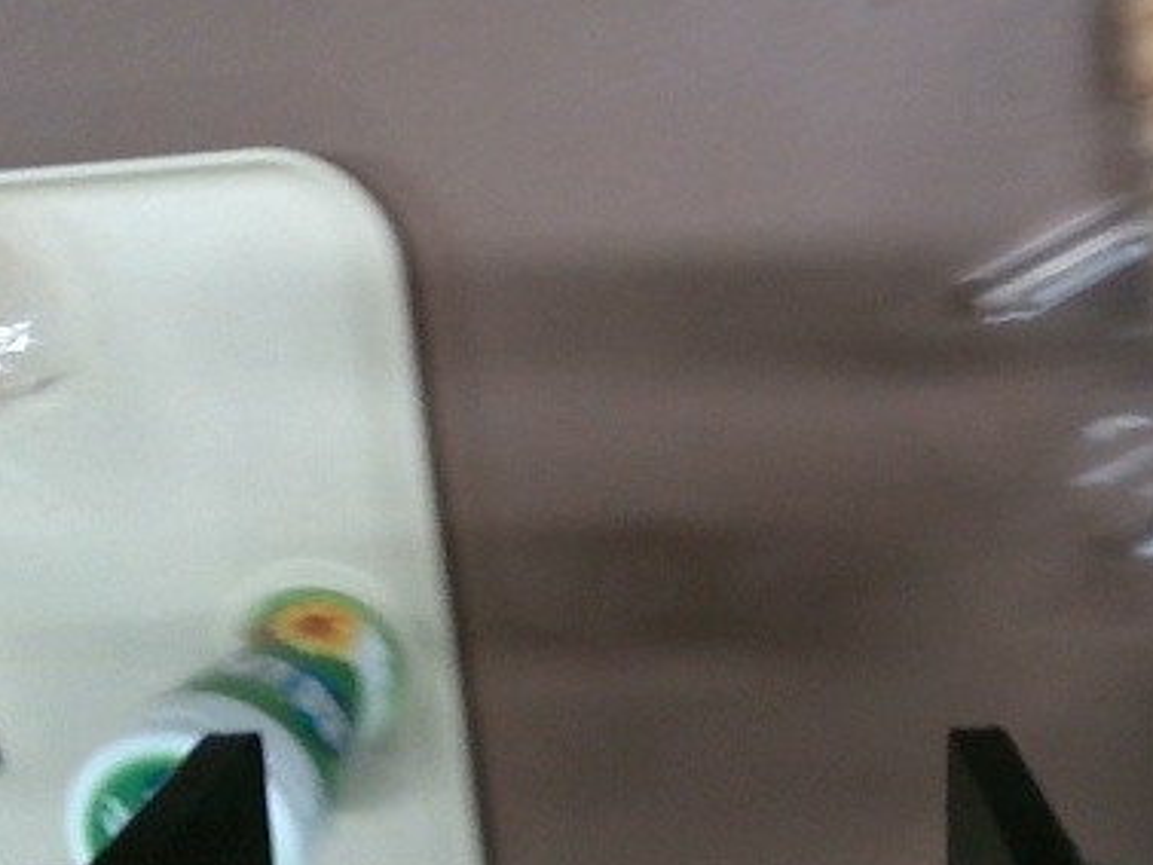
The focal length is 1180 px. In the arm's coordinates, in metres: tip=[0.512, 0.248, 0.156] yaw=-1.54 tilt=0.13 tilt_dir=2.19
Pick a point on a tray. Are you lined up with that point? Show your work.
Tray: pixel (227, 441)
Where the gripper would land: (724, 411)
Gap right in the image: about -0.140 m
Gap up in the image: about -0.009 m
Image right, in the arm's axes = (cos(yaw), sin(yaw)) = (cos(-1.54), sin(-1.54)) = (0.031, -1.000)
Image up, in the arm's axes = (-sin(yaw), cos(yaw)) = (1.000, 0.031)
Move = gap right * image right + gap up * image up = -0.140 * (0.031, -1.000) + (-0.009) * (1.000, 0.031) = (-0.013, 0.140) m
Target = tip + move = (0.512, 0.248) + (-0.013, 0.140) = (0.499, 0.388) m
Length of the move = sqrt((-0.013)^2 + 0.140^2) = 0.141 m
Lined up (within 0.02 m)? 0.141 >= 0.02, so no
